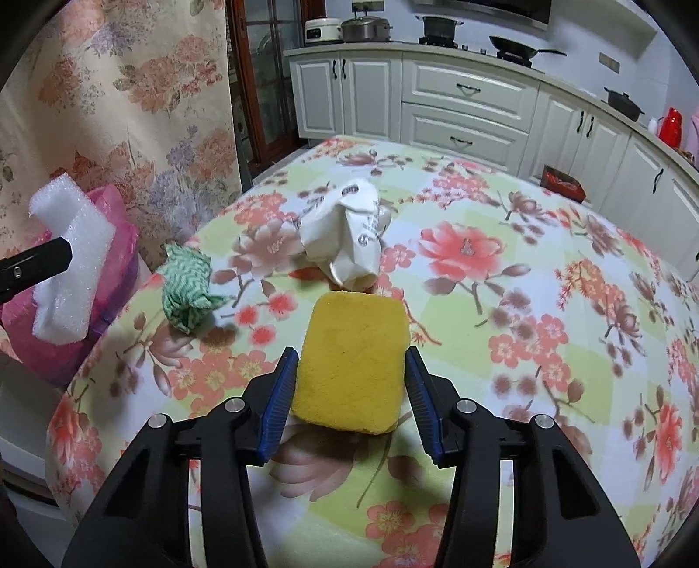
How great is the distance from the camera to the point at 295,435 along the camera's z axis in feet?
0.421

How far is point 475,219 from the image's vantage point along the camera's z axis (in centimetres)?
23.6

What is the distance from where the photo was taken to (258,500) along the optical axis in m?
0.104

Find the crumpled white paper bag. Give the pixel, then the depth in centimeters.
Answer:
(354, 236), 16.8 centimeters

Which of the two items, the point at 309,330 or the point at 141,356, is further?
the point at 141,356

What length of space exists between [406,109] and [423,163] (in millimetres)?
1288

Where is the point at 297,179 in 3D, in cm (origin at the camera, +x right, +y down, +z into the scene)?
(-6.4, -13.0, 29.8)

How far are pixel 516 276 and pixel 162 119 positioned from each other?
1.859ft

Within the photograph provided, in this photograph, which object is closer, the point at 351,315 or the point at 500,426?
the point at 500,426

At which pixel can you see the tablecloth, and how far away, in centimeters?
[546, 350], 14.7 centimeters

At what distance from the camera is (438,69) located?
994 millimetres

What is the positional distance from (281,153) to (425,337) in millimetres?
1968

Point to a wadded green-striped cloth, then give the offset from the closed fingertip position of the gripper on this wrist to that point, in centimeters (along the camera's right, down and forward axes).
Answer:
[188, 289], offset (-10.9, -3.6, 2.7)

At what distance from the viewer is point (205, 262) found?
0.176 m

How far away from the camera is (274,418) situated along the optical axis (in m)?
0.077

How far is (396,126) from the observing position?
136.6 centimetres

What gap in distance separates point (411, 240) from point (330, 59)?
1633 millimetres

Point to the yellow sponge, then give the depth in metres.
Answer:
(352, 363), 0.115 metres

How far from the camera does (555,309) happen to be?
0.548 ft

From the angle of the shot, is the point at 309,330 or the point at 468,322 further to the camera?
the point at 468,322

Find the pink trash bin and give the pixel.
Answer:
[118,245]

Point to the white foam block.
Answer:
(76, 264)

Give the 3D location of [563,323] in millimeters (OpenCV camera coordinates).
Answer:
(163, 27, 158)
